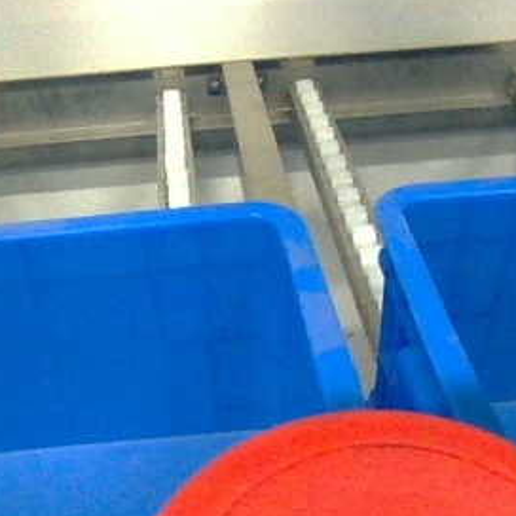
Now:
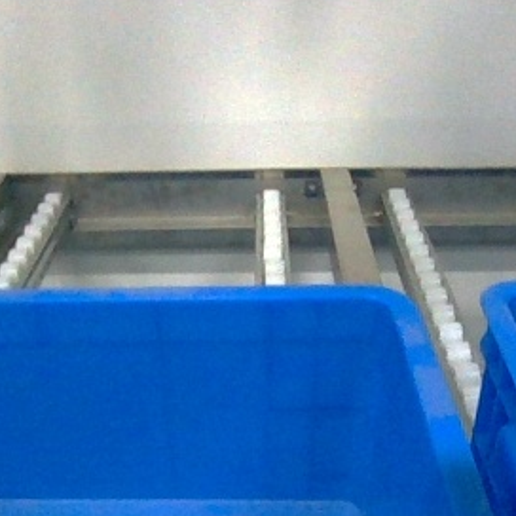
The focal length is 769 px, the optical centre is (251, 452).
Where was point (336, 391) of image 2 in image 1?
[231, 319]
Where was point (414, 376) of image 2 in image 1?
[301, 304]
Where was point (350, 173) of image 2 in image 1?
[253, 66]
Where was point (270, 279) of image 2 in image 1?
[171, 193]
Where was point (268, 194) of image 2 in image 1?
[168, 95]
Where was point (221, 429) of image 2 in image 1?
[114, 369]
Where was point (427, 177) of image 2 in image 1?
[337, 64]
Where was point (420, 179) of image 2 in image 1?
[329, 67]
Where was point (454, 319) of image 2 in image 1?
[366, 221]
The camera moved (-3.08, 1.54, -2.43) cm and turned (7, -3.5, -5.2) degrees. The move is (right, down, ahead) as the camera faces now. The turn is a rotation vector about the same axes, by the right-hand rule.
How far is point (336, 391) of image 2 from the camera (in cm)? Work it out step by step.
In image 1: (231, 319)
Lens distortion: small
Without the rotation = (231, 319) rotated by (-7, 3.5, 5.2) degrees = (286, 415)
Shift in x = 286 - 336 = -50 px
Pixels from centre = 286 - 251 = 35 px
Depth = (focal length * move right - pixels from centre * move ahead) / shift = (769 * (-3.08) - 35 * (-2.43)) / (-50) = (-2368.52 - (-85.05)) / (-50) = -2283.47 / (-50) = 45.7 cm
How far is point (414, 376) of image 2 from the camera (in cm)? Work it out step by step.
In image 1: (301, 304)
Lens distortion: small
Without the rotation = (301, 304) rotated by (-7, 3.5, 5.2) degrees = (356, 406)
Shift in x = 356 - 414 = -58 px
Pixels from centre = 356 - 251 = 105 px
Depth = (focal length * move right - pixels from centre * move ahead) / shift = (769 * (-3.08) - 105 * (-2.43)) / (-58) = (-2368.52 - (-255.15)) / (-58) = -2113.37 / (-58) = 36.4 cm
